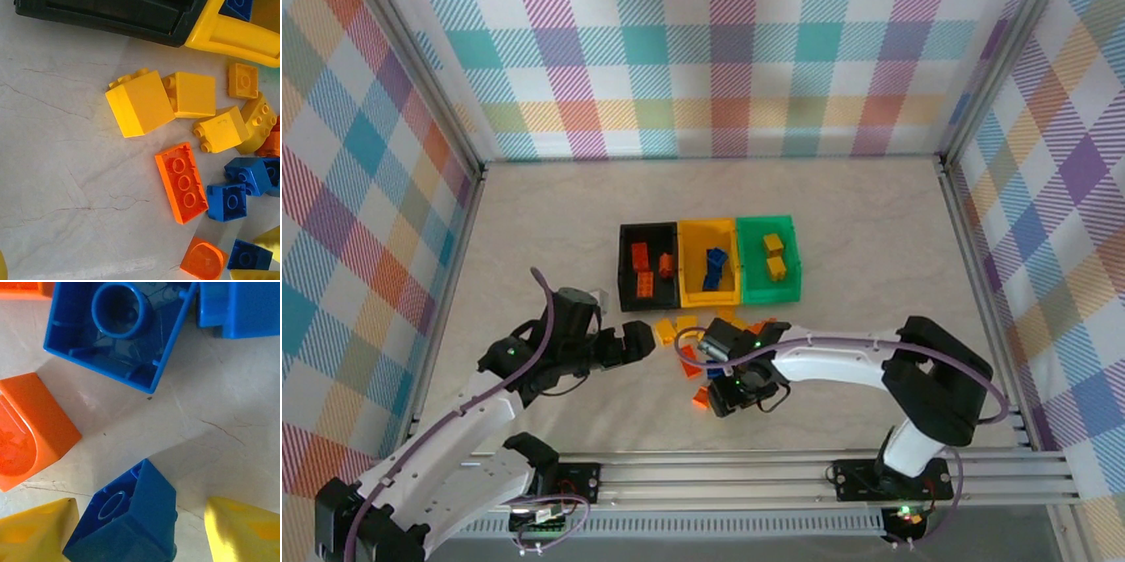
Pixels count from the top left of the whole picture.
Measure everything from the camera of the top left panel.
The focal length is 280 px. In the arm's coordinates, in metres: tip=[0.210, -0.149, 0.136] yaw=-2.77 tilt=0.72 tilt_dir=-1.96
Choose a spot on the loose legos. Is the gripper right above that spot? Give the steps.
Loose legos: at (139, 103)
Where the gripper would land: (54, 214)
Error right in the picture ≈ 0.049 m
Error up in the picture ≈ 0.078 m
Picture right, in the arm's axes = (cos(yaw), sin(yaw)) = (cos(-2.77), sin(-2.77)) = (-0.932, -0.363)
Picture up, in the arm's axes = (-sin(yaw), cos(yaw)) = (0.363, -0.932)
Move = error right × picture right + error up × picture up = 0.049 × (-0.932, -0.363) + 0.078 × (0.363, -0.932) = (-0.017, -0.090) m
New position = tip + move = (0.210, -0.149) + (-0.017, -0.090) = (0.193, -0.239) m
Length of the move = √((-0.017)² + (-0.090)²) = 0.092 m
Lined up (within 0.02 m)? 0.092 ≥ 0.02, so no
